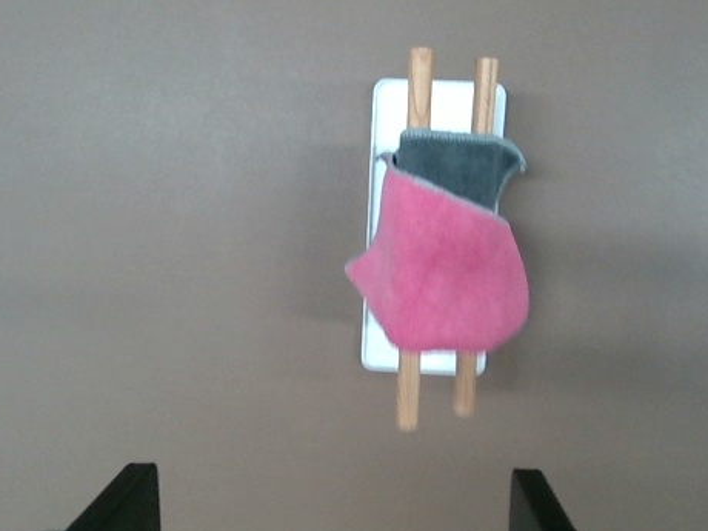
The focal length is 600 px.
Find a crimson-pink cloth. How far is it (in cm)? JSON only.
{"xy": [439, 276], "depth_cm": 37.4}
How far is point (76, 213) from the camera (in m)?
0.51
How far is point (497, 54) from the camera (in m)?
0.48
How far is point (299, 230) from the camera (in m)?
0.51
